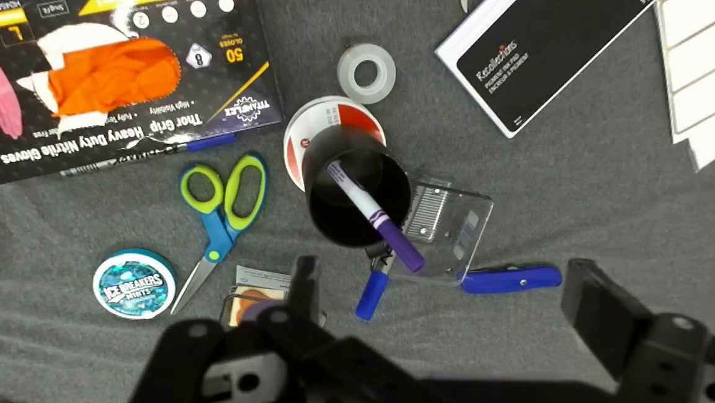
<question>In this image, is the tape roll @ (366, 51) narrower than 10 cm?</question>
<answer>yep</answer>
